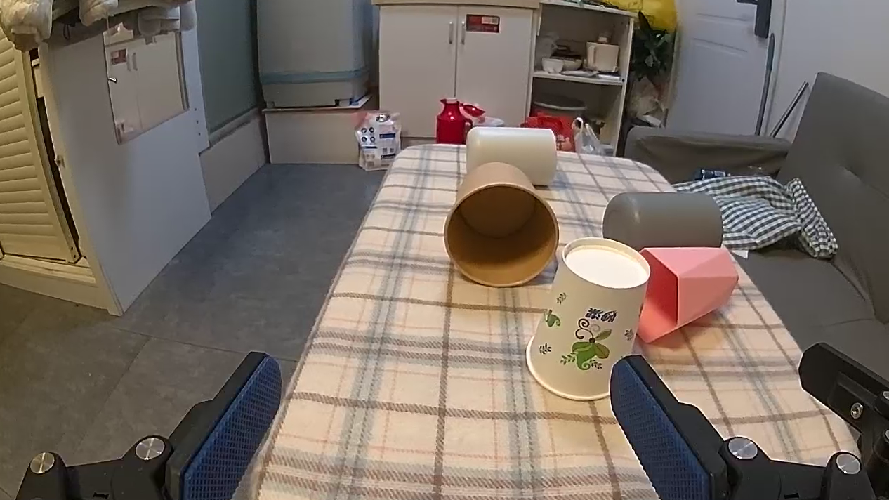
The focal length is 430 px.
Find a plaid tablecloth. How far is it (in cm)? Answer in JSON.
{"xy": [433, 432], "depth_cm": 22.3}
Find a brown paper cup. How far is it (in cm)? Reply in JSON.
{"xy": [501, 225], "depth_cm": 40.7}
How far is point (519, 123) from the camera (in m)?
1.971
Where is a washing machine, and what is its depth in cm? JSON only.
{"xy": [314, 18], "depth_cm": 167.5}
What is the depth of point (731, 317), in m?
0.307
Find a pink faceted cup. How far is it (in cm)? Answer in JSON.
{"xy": [686, 292], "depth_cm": 26.0}
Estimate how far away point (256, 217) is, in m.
1.525
